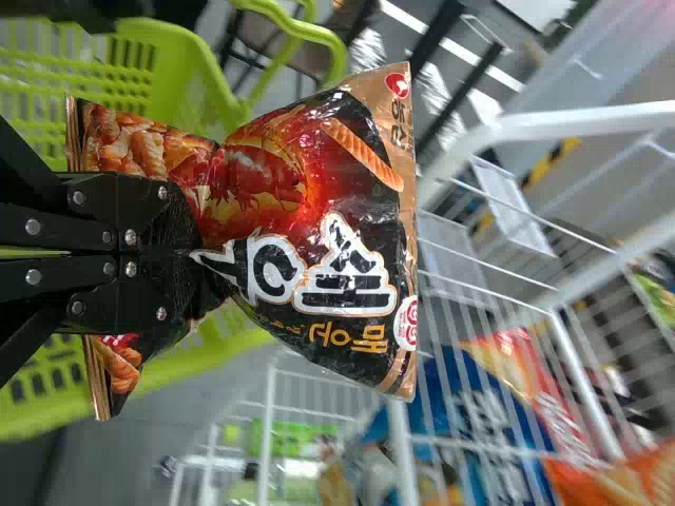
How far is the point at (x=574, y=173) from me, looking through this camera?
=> 181.1 cm
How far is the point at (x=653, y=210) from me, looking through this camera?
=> 143.8 cm
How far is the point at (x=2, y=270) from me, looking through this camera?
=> 9.0 cm
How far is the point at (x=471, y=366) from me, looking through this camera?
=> 43.3 cm
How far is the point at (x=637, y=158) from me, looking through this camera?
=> 143.9 cm
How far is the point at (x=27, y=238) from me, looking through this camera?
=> 9.6 cm
